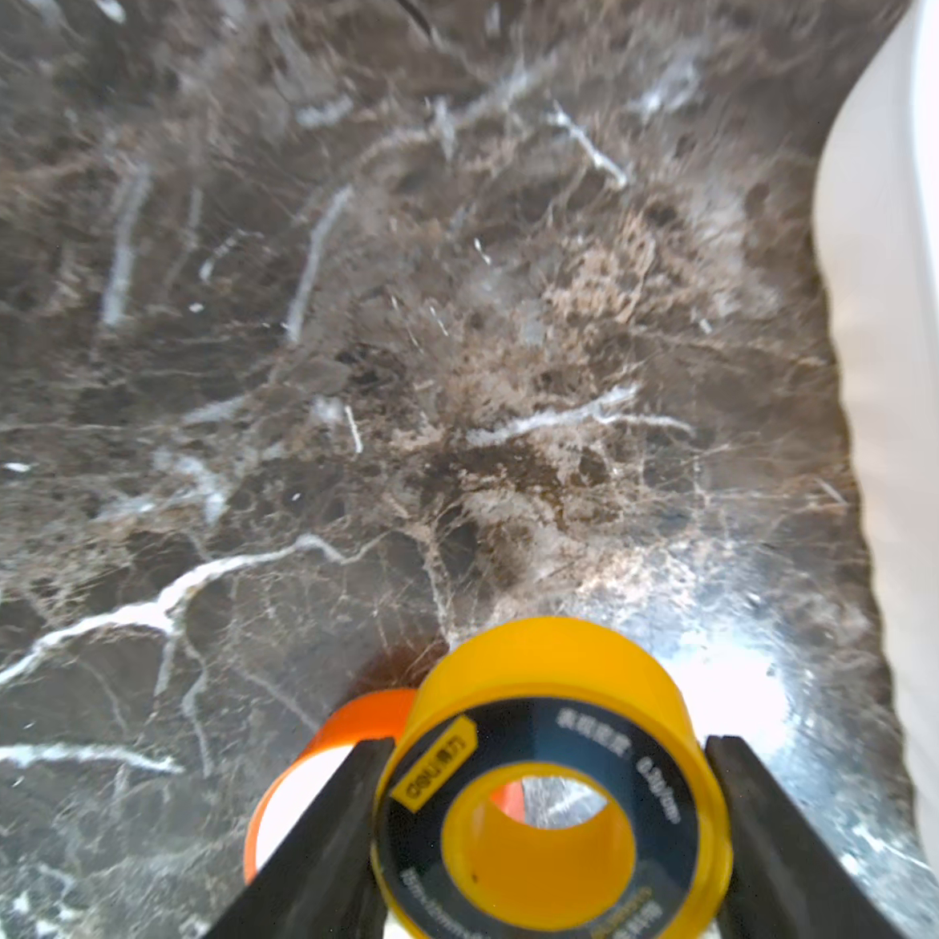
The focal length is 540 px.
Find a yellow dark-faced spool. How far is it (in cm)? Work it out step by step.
Pixel: (549, 700)
Edges: (384, 777), (714, 777)
Size in pixels = 714 - 384 = 330 px
True size ~ 4.7 cm
Depth = focal length * true size / size in pixels = 540 * 4.7 / 330 = 7.7 cm
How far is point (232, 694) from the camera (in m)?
0.16
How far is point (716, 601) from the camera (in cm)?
15.0
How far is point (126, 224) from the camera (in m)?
0.15
